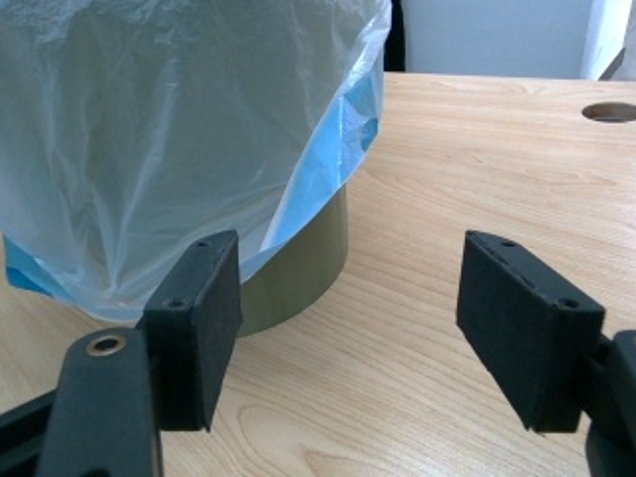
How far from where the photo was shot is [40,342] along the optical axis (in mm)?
282

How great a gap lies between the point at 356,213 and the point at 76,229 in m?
0.21

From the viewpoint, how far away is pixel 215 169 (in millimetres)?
174

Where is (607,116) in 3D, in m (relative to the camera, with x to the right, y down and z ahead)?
(0.268, -0.114, 0.402)

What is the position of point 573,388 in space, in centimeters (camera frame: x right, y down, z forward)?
(4.5, 2.7, 7.7)

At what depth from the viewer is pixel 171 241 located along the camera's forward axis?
0.604 feet

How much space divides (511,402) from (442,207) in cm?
25.4

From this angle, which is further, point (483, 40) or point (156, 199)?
point (483, 40)

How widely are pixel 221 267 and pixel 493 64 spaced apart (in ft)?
6.42

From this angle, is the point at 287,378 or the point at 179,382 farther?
the point at 287,378

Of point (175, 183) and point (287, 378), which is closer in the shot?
point (175, 183)

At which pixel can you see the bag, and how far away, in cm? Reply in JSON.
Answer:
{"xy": [122, 128], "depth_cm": 15.9}

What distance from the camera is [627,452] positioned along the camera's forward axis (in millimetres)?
65

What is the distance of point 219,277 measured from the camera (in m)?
0.09

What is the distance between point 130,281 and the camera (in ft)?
0.62

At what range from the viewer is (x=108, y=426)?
0.06 metres

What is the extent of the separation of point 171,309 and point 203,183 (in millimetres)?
112

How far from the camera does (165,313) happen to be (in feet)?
0.24
